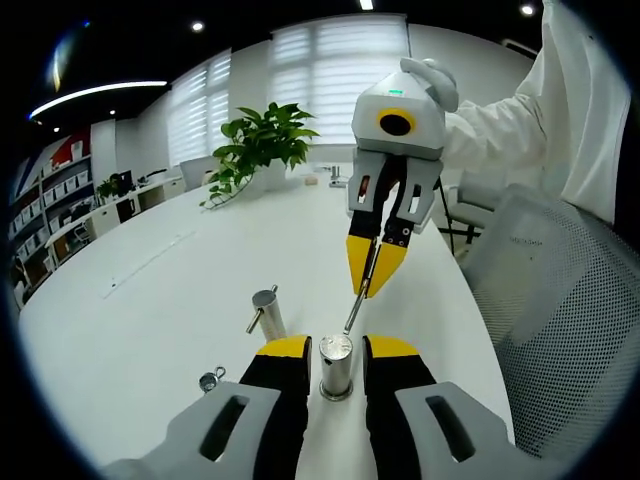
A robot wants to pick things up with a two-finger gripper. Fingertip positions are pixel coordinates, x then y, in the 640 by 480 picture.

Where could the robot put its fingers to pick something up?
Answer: [[313, 398], [356, 344]]

